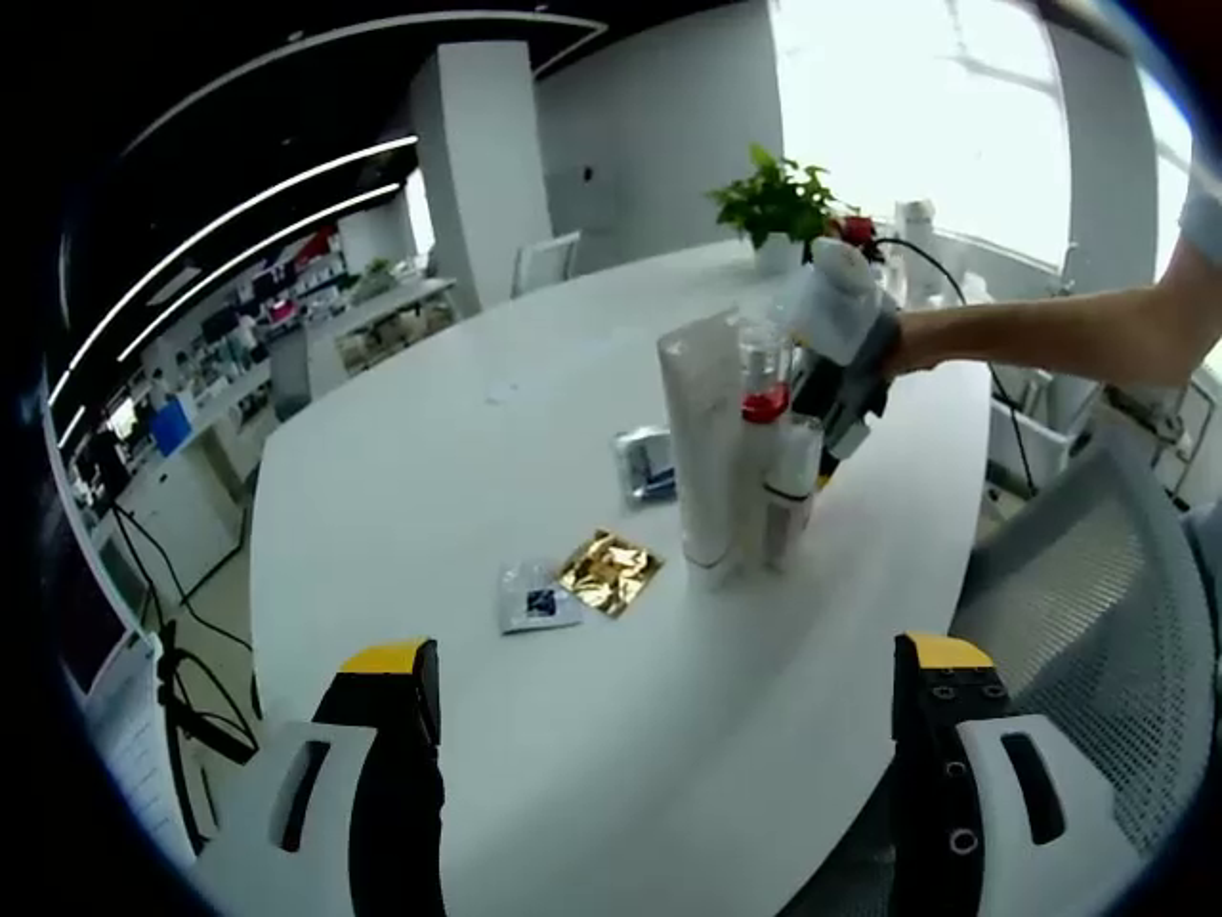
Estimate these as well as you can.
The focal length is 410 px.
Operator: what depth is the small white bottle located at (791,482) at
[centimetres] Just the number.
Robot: 22.1
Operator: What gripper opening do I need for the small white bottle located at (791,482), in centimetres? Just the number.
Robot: 2.9
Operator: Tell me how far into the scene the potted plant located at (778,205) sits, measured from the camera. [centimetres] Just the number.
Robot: 84.6
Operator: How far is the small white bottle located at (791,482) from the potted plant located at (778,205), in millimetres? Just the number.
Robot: 962
